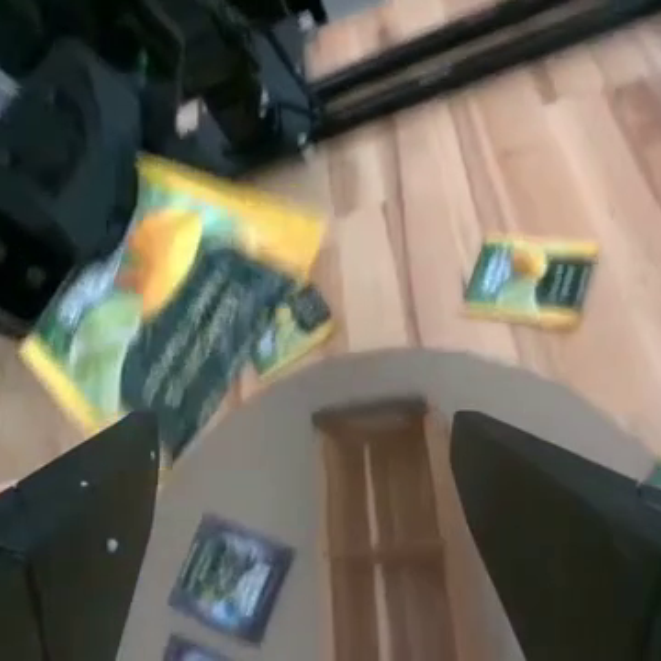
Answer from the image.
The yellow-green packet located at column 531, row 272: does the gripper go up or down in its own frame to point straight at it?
down
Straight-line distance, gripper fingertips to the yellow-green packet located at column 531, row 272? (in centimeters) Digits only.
36.5
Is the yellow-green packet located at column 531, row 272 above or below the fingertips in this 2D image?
above
